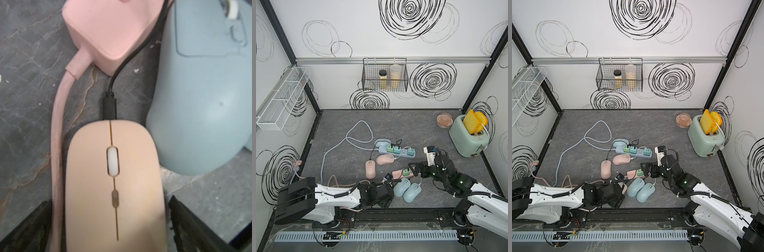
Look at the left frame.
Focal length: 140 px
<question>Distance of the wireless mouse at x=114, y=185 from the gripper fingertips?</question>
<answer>Approx. 2.7 cm.</answer>
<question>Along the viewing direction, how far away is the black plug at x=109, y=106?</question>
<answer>Approx. 10.1 cm.</answer>
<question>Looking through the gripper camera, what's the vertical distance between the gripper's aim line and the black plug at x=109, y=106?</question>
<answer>Up by 5.4 cm.</answer>
